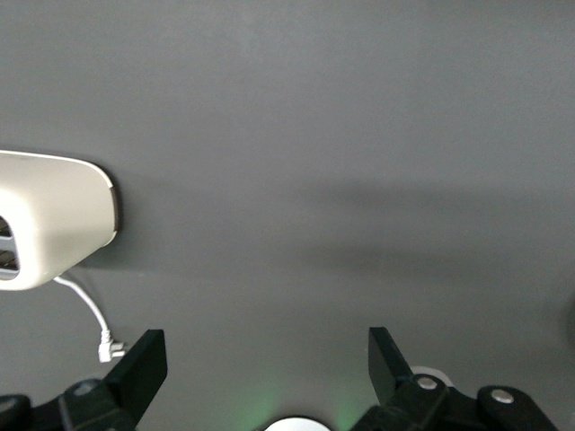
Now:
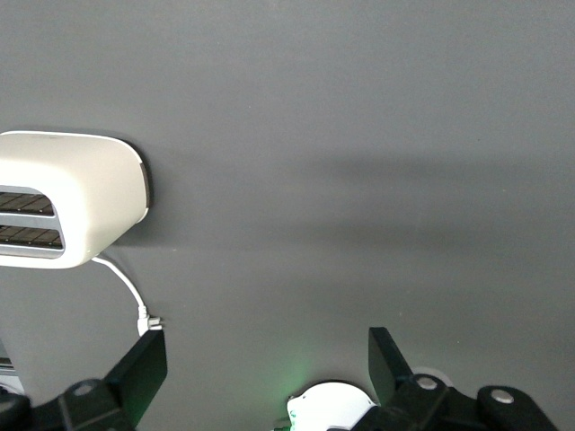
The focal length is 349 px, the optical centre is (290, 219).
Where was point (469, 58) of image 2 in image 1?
[428, 103]
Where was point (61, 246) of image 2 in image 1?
[16, 267]
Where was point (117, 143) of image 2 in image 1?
[87, 166]
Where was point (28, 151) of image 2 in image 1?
out of view
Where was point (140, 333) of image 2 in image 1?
[101, 359]
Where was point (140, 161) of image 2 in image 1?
[110, 185]
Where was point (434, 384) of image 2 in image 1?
on the gripper
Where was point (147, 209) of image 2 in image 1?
[116, 233]
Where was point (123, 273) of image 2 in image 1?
[88, 296]
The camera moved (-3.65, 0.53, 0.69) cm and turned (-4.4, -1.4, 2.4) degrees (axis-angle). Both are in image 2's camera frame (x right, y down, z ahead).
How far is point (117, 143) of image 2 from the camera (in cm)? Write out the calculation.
Same point in image 1: (87, 166)
Lens distortion: small
Corrected for the turn = (87, 166) rotated by (4.4, 1.4, -2.4) degrees = (93, 148)
Shift in x = 93 − 117 = -24 px
Pixels from centre = 93 − 290 = -197 px
Depth = (focal length × move right − pixels from centre × move ahead) / shift = (349 × (-3.65) − (-197) × 0.69) / (-24) = (-1273.85 − (-135.93)) / (-24) = -1137.92 / (-24) = 47.4 cm
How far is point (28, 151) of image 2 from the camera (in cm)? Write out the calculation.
Same point in image 1: out of view, so can't triangulate
Depth ≈ 39.9 cm
